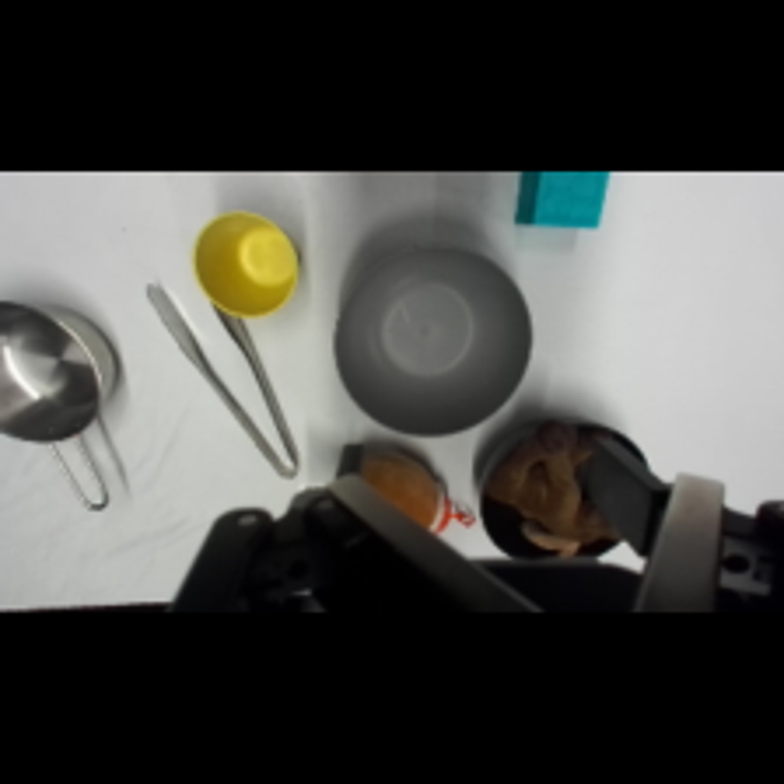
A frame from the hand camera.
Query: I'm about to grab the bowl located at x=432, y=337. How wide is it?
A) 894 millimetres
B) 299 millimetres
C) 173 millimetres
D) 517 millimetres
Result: C
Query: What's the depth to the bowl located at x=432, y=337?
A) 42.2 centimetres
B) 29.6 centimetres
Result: A
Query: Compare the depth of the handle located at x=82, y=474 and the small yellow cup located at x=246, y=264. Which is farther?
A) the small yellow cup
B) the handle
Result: B
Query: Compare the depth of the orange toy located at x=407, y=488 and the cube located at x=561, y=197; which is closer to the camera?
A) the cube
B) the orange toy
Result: A
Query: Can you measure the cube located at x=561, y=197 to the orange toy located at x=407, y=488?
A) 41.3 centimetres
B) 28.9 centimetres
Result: B
